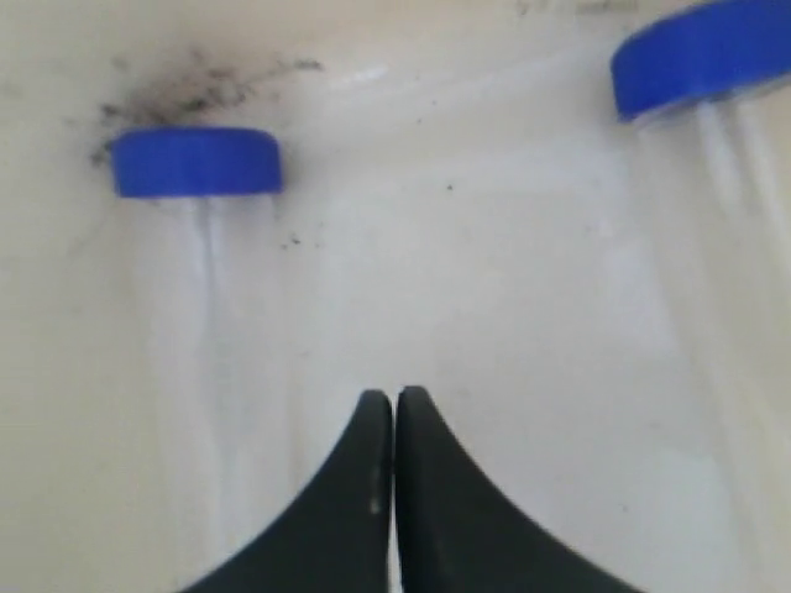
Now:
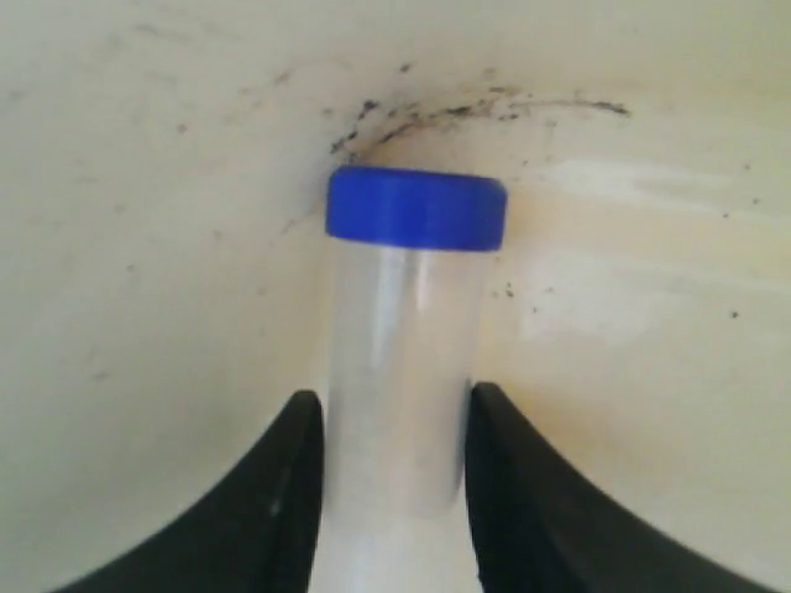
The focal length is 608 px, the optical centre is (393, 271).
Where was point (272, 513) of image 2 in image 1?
on the gripper
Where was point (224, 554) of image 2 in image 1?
on the gripper
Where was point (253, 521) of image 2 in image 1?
on the gripper
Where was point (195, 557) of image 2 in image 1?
on the gripper
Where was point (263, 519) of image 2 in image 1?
on the gripper
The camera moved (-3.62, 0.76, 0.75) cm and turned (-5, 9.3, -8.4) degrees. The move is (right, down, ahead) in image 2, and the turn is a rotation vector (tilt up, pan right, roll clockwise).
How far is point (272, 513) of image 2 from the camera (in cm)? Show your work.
In image 1: it moves with the camera, so can't triangulate
Estimated depth ~ 7.5 cm
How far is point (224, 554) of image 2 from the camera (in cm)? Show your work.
In image 1: it moves with the camera, so can't triangulate
Estimated depth ~ 6.5 cm
